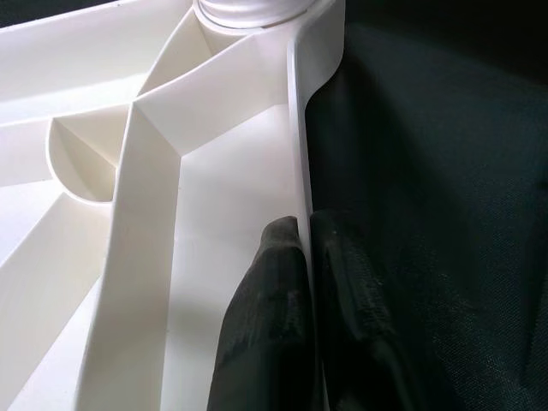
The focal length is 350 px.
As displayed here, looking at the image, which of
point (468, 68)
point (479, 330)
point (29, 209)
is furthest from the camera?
point (29, 209)

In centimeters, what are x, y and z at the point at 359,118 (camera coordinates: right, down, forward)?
(3.1, -3.3, 13.3)

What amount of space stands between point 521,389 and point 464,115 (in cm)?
8.5

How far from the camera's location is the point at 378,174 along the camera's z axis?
122mm

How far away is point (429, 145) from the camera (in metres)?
0.121

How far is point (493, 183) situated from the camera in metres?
0.110

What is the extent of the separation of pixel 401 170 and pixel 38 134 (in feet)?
0.490

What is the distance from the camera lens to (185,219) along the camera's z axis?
14.1 cm

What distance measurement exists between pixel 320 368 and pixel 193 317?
60 mm

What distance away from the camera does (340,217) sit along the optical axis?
0.091 meters

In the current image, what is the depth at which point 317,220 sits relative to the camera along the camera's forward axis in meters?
0.085

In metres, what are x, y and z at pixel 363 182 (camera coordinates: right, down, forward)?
(0.030, -0.008, 0.122)

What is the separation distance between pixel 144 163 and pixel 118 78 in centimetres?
8.7

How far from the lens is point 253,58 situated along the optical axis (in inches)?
5.20

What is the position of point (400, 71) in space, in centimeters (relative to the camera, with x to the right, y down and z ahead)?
(4.8, -5.2, 13.6)

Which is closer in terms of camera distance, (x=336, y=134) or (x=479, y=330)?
(x=479, y=330)

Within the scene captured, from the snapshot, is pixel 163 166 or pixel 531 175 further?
pixel 163 166

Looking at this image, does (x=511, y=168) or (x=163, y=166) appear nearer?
(x=511, y=168)

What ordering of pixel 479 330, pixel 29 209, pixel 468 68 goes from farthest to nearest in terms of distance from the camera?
pixel 29 209
pixel 468 68
pixel 479 330

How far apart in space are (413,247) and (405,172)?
2.7 cm

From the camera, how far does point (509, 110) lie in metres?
0.118

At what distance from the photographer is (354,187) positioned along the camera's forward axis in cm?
12.2

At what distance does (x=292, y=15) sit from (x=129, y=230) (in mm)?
95
